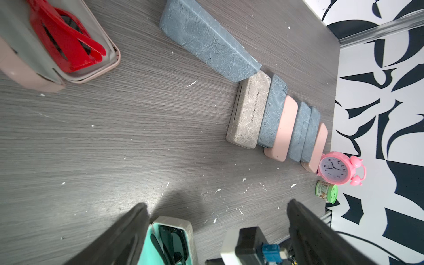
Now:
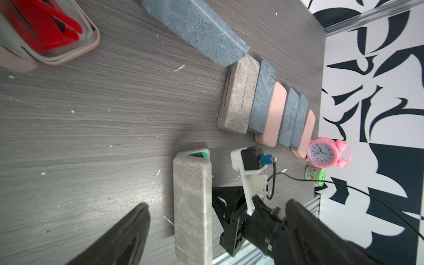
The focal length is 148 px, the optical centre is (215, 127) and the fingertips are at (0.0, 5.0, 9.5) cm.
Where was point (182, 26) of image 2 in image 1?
[196, 45]
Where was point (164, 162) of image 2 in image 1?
[173, 174]
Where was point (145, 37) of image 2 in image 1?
[161, 55]
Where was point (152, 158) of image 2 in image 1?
[162, 170]
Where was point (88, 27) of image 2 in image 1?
[111, 49]
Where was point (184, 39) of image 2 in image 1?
[198, 56]
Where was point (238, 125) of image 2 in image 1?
[247, 140]
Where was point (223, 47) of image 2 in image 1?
[235, 65]
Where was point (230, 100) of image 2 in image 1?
[240, 115]
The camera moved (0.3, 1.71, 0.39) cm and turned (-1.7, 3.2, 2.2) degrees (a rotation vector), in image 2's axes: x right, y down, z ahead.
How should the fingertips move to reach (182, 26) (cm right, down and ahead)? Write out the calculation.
Match in image 1: (196, 45)
Lens distortion: small
Corrected for the turn = (196, 45) rotated by (1.7, -3.2, -2.2) degrees = (184, 39)
Shift in y = 39 - 26 = 13 px
Pixels from centre = 39 - 127 = -88 px
Depth = (focal length · move down - pixels from centre · move ahead) / shift = (148 · 1.71 - (-88) · 0.39) / 13 = (253.08 - (-34.32)) / 13 = 287.4 / 13 = 22.1 cm
Right of the camera ≈ -5.0 cm
Down from the camera ≈ -14.2 cm
Offset = (right, down, depth) - fingertips = (-5.0, -14.2, 22.1) - (0.0, 5.0, 9.5) = (-5.0, -19.2, 12.6) cm
Between the fingers? no
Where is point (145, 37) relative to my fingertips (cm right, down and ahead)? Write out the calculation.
Match in image 1: (161, 55)
Lens distortion: small
Corrected for the turn = (161, 55) rotated by (1.7, -3.2, -2.2) degrees = (148, 50)
Shift in y = 50 - 37 = 13 px
Pixels from centre = 50 - 127 = -77 px
Depth = (focal length · move down - pixels from centre · move ahead) / shift = (148 · 1.71 - (-77) · 0.39) / 13 = (253.08 - (-30.03)) / 13 = 283.11 / 13 = 21.8 cm
Right of the camera ≈ -10.4 cm
Down from the camera ≈ -12.4 cm
Offset = (right, down, depth) - fingertips = (-10.4, -12.4, 21.8) - (0.0, 5.0, 9.5) = (-10.4, -17.4, 12.3) cm
Between the fingers? no
